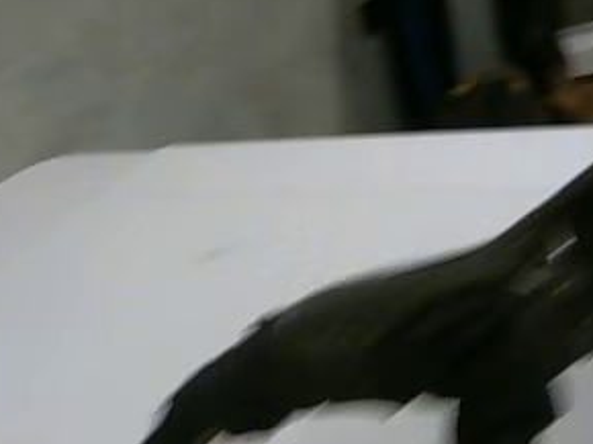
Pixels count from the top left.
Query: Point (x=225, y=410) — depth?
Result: 27.6 centimeters
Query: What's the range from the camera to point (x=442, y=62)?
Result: 193.3 centimeters
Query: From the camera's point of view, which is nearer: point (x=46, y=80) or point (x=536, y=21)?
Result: Point (x=46, y=80)
